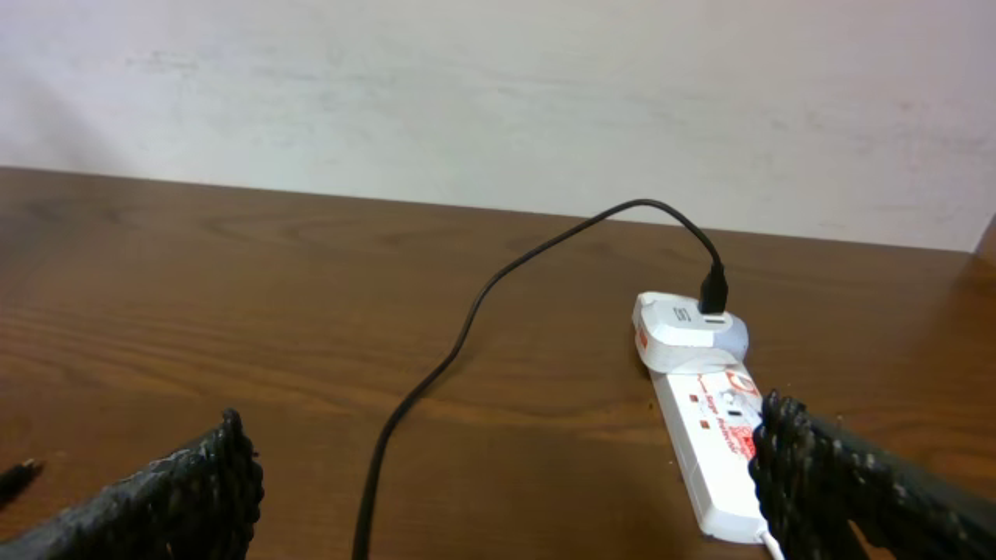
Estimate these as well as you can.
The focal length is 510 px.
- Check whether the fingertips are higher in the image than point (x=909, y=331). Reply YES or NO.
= NO
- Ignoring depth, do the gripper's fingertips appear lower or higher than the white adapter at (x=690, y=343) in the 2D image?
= lower
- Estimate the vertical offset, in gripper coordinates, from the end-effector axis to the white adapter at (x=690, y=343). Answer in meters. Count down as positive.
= 0.102
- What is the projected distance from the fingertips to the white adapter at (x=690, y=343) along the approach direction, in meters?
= 0.208
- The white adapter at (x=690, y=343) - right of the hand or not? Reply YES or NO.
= YES
